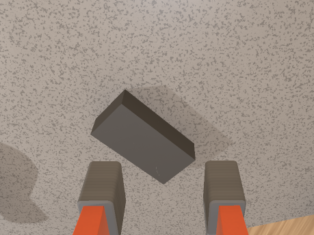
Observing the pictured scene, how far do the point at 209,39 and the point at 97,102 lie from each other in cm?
8.5

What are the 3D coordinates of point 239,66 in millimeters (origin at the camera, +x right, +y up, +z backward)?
(52, 32, -208)

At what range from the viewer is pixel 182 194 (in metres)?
0.273

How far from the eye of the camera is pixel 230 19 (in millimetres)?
193

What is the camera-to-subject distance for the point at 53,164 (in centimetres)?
26.0

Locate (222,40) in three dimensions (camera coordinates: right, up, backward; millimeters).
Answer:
(39, 46, -200)

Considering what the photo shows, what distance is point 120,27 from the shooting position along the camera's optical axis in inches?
7.80

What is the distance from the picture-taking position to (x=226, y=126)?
0.233m

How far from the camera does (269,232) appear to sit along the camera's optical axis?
0.972ft

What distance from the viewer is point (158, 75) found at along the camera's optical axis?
8.43 inches

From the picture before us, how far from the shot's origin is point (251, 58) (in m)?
0.205

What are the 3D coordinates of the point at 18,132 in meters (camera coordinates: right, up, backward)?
(-0.100, -0.011, -0.244)

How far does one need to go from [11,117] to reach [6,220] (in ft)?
0.380

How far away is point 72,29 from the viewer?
0.200 m
